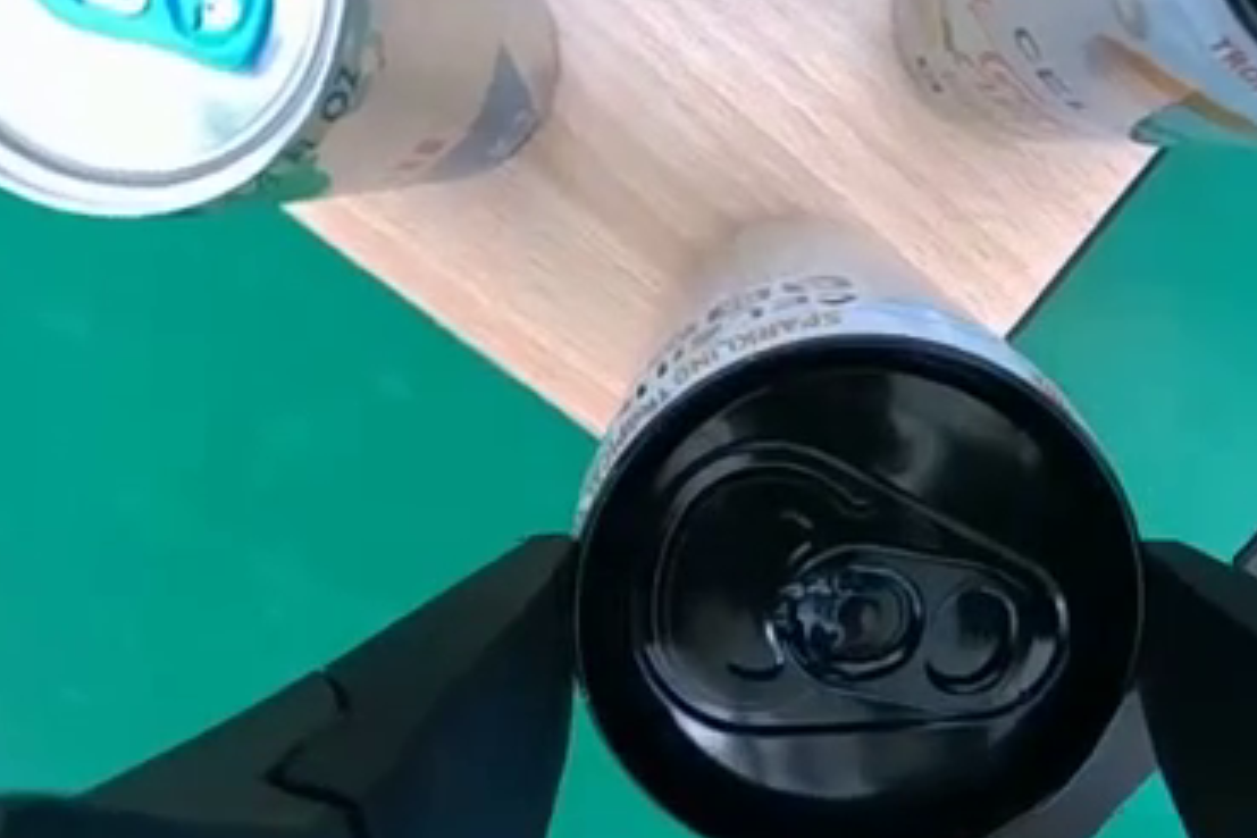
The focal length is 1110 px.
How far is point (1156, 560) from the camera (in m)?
0.100
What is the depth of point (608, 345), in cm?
25.2
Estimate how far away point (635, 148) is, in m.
0.242
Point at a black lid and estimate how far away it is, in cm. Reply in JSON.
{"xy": [860, 601], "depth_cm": 9.9}
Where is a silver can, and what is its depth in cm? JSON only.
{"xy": [172, 15], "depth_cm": 11.3}
